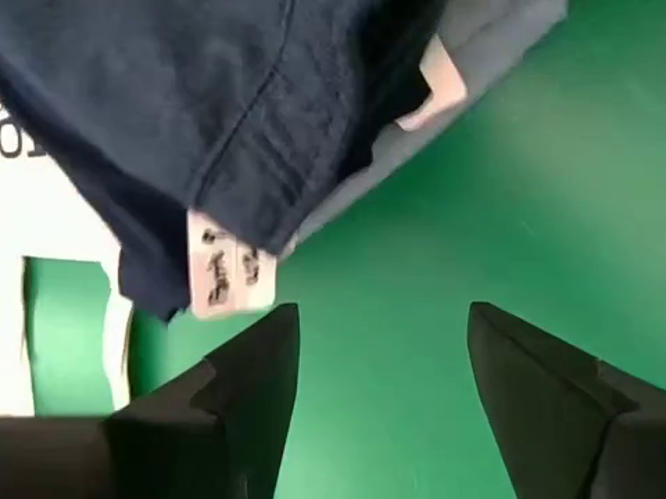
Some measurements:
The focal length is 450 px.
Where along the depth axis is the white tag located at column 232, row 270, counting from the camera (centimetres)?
18.7 cm
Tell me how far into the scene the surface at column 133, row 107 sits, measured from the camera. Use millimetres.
152 mm
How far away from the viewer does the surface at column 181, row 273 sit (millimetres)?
182 mm
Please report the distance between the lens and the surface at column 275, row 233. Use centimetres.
14.5 cm
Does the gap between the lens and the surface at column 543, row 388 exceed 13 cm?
No
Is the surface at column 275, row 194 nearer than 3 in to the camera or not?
No
